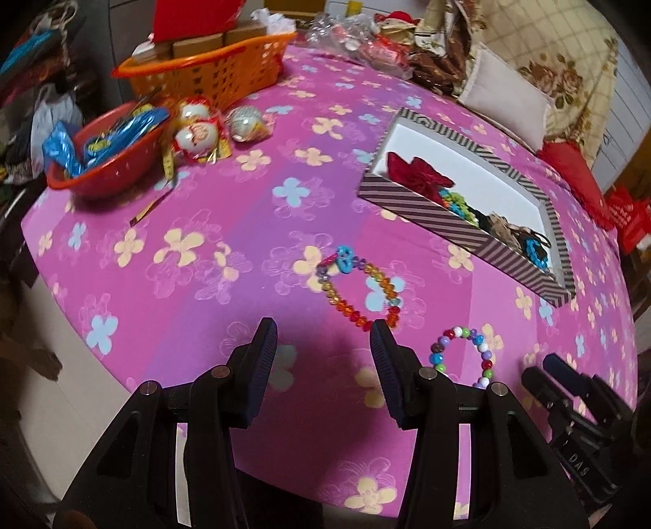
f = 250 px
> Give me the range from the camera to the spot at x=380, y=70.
Approximately 0.609 meters
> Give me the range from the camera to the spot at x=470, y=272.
Approximately 0.232 meters
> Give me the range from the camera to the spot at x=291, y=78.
Approximately 0.425 meters
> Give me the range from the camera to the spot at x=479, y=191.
Approximately 0.310 meters
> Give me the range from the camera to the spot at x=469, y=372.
Approximately 0.177 meters
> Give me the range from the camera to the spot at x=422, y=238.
Approximately 0.243 meters
